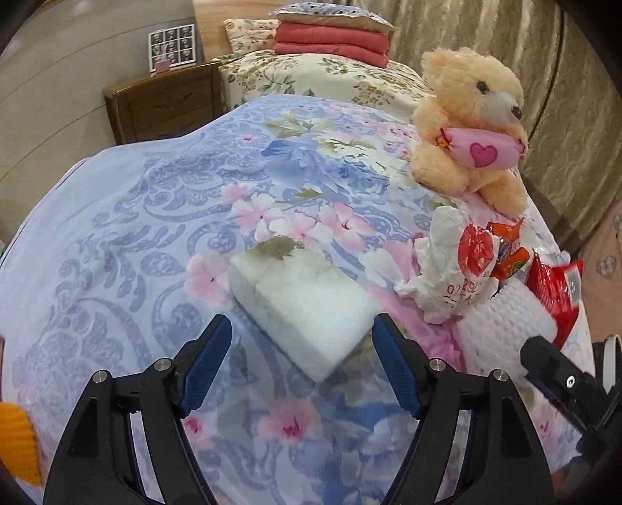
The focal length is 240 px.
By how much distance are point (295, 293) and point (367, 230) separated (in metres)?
0.099

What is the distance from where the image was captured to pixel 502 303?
4.18 inches

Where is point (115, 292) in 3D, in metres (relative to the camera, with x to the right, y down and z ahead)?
(-0.131, 0.027, 0.133)

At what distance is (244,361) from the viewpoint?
0.122 m

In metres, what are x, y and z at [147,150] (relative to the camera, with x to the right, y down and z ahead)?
(-0.195, -0.135, 0.241)

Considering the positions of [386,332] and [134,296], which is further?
[134,296]

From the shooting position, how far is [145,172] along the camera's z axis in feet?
0.700

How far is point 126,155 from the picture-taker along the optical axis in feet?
0.763

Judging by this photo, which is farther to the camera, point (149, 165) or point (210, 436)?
point (149, 165)

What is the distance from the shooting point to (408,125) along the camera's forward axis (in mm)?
367

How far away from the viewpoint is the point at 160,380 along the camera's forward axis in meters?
0.063

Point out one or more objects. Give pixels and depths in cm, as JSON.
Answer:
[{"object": "bedcover", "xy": [163, 202], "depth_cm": 19.0}, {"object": "pink cushion", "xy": [482, 149], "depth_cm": 17.5}, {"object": "teddy bear", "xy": [463, 116], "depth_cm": 18.1}, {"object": "foam block", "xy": [307, 303], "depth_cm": 11.5}]

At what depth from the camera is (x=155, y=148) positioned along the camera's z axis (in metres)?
0.244

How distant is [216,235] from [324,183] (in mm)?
112

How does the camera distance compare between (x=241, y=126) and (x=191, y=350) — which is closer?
(x=191, y=350)

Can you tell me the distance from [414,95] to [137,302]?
89.7cm

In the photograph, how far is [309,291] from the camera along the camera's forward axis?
4.72 inches

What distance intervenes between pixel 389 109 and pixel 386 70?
1.158ft
